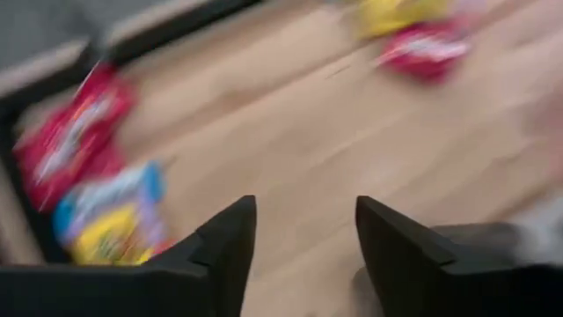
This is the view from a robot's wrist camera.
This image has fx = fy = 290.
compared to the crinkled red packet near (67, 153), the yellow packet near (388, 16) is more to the right in this shot.
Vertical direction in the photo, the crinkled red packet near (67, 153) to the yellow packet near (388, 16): up.
